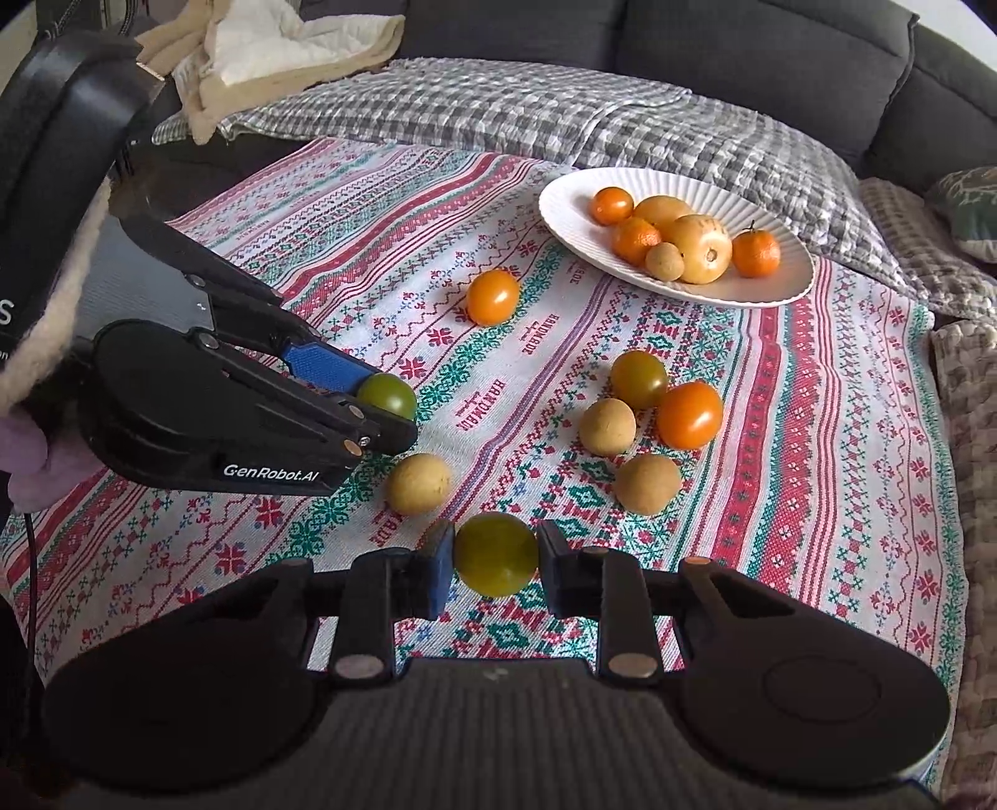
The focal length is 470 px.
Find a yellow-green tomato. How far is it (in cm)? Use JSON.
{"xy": [495, 555], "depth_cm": 13.3}
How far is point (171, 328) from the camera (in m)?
0.11
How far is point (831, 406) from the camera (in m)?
0.23
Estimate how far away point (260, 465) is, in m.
0.11
